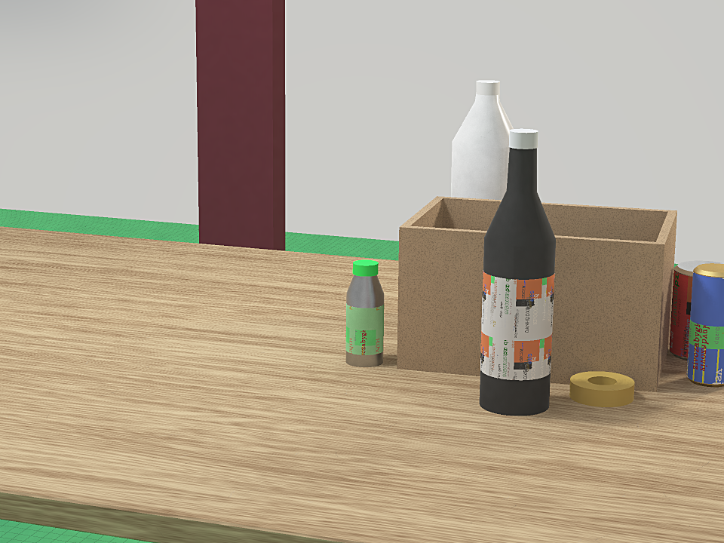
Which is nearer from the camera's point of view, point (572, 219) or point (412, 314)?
point (412, 314)

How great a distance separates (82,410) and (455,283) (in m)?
0.444

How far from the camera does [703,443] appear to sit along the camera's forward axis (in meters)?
1.560

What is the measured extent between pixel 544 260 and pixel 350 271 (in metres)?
0.694

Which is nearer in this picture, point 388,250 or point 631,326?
point 631,326

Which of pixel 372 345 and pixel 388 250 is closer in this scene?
pixel 372 345

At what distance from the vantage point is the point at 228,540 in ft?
4.428

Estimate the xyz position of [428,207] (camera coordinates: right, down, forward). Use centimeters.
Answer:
(8.2, -7.9, 187.5)

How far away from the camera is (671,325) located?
1856 mm

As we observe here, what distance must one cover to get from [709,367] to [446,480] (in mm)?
431

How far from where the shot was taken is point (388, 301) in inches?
82.75

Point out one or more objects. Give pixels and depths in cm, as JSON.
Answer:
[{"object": "bottle", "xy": [365, 316], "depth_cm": 178.7}]

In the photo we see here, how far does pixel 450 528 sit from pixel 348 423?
29.0cm

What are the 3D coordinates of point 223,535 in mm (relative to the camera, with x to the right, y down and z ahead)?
(-122, 232, 1350)

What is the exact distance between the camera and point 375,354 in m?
1.802

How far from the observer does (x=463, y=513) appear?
1.374 m

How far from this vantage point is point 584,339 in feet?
5.673

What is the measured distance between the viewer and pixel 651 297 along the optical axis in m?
1.698
